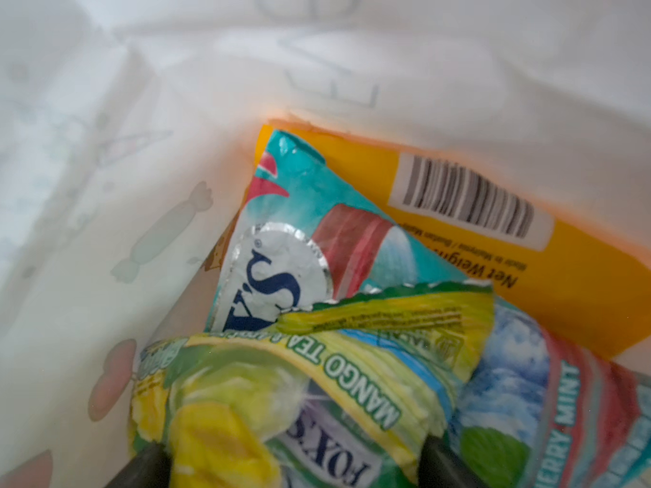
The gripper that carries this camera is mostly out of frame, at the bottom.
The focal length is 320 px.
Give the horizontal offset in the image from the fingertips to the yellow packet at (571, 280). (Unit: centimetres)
Close to 8.6 cm right.
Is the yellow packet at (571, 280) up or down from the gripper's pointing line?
Move the gripper up.
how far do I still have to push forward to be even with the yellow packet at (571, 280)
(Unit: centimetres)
The yellow packet at (571, 280) is 2.3 cm ahead.
